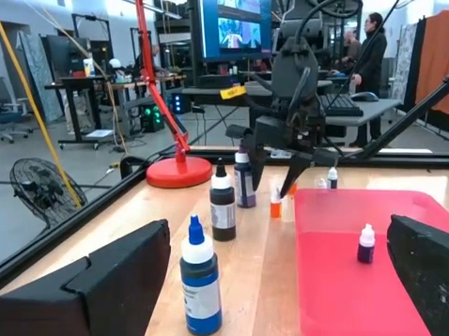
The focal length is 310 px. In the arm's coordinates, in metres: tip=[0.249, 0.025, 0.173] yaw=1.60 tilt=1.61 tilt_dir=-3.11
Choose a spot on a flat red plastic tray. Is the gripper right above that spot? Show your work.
Flat red plastic tray: pixel (358, 281)
Where the gripper would land: below the image
Gap right in the image ≈ 0.115 m
Gap up in the image ≈ 0.208 m
Image right, in the arm's axes = (cos(yaw), sin(yaw)) = (cos(1.60), sin(1.60)) = (-0.029, 1.000)
Image up, in the arm's axes = (-sin(yaw), cos(yaw)) = (-1.000, -0.029)
Move = gap right × image right + gap up × image up = 0.115 × (-0.029, 1.000) + 0.208 × (-1.000, -0.029) = (-0.211, 0.109) m
Target = tip + move = (0.249, 0.025) + (-0.211, 0.109) = (0.038, 0.134) m
Distance to move = √((-0.211)² + 0.109²) = 0.237 m
Lined up (within 0.02 m)? 0.237 ≥ 0.02, so no
